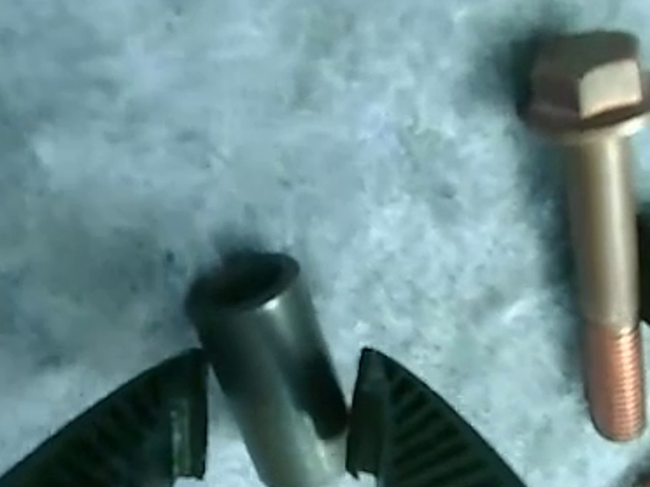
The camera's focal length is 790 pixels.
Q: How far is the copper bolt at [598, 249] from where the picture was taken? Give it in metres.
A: 0.129 metres
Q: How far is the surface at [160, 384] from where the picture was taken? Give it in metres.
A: 0.113 metres
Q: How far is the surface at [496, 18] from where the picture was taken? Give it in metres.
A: 0.119 metres
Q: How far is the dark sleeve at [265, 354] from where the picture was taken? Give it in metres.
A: 0.112 metres
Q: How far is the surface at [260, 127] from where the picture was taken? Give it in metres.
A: 0.116 metres
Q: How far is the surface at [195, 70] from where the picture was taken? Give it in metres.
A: 0.110 metres
